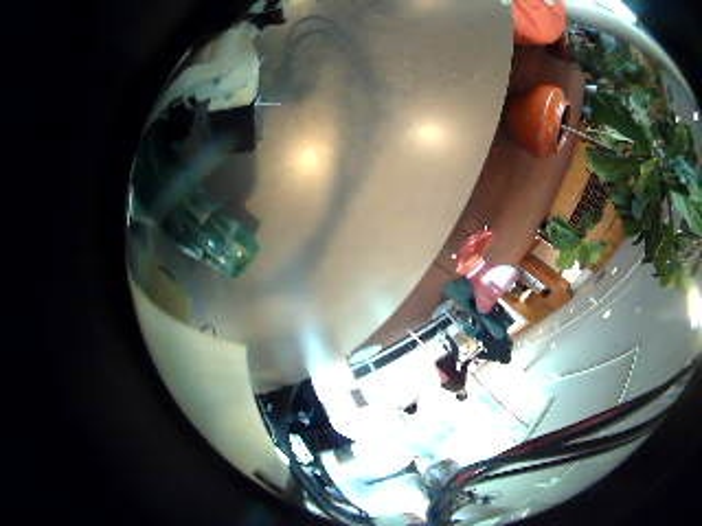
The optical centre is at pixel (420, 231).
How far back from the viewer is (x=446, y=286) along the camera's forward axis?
2452 millimetres

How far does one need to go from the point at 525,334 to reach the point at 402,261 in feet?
25.969

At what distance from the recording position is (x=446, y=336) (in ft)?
9.734

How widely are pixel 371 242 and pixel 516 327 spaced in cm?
788.2

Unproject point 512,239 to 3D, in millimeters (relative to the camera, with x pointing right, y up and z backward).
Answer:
(2023, -184, -3396)

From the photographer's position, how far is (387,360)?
2.625 meters

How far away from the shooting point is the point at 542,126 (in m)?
0.901

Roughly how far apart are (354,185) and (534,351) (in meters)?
6.940

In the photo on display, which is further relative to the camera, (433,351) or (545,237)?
(545,237)

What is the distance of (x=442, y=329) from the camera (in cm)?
318.7

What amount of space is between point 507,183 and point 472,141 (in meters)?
2.094

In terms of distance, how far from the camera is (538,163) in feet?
7.153

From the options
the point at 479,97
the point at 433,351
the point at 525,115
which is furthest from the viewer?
the point at 433,351

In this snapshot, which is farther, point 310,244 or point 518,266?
point 518,266

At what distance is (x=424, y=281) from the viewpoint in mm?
1965

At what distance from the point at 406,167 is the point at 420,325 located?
3.383m

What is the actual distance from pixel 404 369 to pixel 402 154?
3.816 meters

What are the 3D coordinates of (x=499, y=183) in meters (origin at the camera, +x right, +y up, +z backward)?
(0.887, 0.560, -1.741)

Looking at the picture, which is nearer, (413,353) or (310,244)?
(310,244)

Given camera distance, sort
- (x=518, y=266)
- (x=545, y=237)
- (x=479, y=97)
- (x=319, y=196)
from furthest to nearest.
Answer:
(x=518, y=266), (x=545, y=237), (x=479, y=97), (x=319, y=196)

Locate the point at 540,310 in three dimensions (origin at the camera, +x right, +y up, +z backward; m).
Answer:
(5.244, -3.454, -5.817)

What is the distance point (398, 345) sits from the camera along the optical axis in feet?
9.278

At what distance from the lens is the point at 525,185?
2.283 meters
